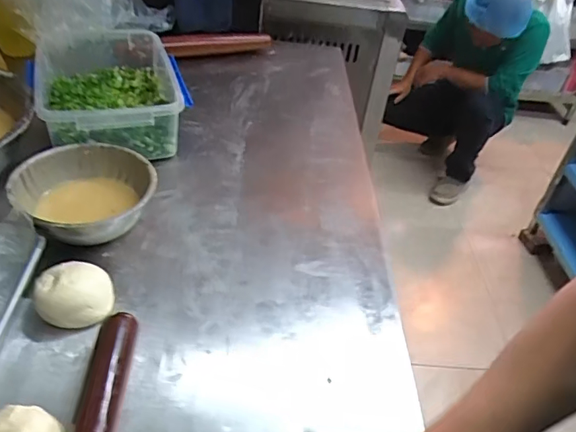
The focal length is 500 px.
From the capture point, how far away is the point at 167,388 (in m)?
0.51

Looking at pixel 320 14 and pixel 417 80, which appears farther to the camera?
pixel 417 80

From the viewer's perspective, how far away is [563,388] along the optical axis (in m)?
0.36

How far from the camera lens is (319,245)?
2.224ft

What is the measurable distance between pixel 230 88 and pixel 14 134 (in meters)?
0.50

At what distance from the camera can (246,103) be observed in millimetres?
995

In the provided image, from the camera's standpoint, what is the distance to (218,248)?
660 millimetres

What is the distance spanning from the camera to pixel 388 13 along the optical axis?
52.00 inches

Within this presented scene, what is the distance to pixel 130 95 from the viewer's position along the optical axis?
37.62 inches

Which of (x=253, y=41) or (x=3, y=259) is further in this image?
(x=253, y=41)

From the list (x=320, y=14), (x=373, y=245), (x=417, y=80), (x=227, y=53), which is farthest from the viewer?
(x=417, y=80)

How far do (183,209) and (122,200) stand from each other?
0.09 meters

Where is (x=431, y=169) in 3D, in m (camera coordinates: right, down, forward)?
(0.733, -0.240, 2.589)

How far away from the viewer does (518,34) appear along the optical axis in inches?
75.89

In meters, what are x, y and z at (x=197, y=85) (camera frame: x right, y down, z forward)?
(-0.184, -0.266, 1.027)

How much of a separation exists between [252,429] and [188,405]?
6.8cm

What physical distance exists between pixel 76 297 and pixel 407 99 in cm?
209.6

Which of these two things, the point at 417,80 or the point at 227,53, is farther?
the point at 417,80

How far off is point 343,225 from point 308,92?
45.6 centimetres

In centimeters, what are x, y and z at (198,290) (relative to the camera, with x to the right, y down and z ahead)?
(-10.8, 9.0, 60.3)

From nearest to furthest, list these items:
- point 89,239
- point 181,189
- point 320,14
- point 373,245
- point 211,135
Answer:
point 89,239
point 373,245
point 181,189
point 211,135
point 320,14

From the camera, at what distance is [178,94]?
803mm

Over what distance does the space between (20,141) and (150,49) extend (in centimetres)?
39.8
